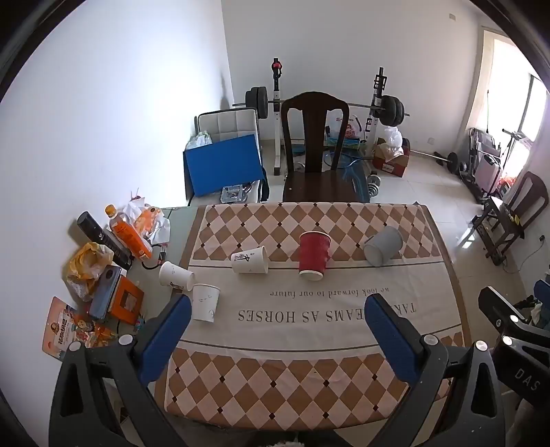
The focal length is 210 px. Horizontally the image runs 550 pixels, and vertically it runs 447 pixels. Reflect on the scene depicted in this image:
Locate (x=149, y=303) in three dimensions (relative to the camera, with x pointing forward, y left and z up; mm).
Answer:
(529, 383, -212)

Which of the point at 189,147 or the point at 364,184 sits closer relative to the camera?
the point at 189,147

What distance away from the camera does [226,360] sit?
0.436 metres

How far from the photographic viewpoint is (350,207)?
722 millimetres

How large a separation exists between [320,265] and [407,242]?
1.132ft

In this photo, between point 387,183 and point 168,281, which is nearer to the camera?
point 168,281

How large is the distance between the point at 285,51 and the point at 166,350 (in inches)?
94.09

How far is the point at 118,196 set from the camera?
1.971ft

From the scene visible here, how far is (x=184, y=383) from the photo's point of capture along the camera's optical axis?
1.282 ft

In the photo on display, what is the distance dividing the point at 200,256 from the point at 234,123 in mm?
988

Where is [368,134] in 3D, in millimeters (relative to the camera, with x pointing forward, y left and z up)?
(1978, -1012, 1084)

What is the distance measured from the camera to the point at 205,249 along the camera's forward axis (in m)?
0.644

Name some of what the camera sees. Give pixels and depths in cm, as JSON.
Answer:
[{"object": "orange bottle", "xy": [129, 237], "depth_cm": 52.4}, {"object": "checked cloth", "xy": [275, 378], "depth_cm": 40.6}, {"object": "grey cup", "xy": [383, 246], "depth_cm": 52.4}, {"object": "red cup", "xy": [314, 255], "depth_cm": 53.6}, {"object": "worktop", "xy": [443, 309], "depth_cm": 45.6}, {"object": "printed white cup", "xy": [250, 260], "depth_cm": 54.1}]

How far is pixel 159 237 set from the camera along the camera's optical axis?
67.9 centimetres

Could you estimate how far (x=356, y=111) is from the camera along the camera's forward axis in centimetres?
195.2

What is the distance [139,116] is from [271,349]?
0.961 meters

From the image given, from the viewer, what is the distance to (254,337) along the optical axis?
473 mm
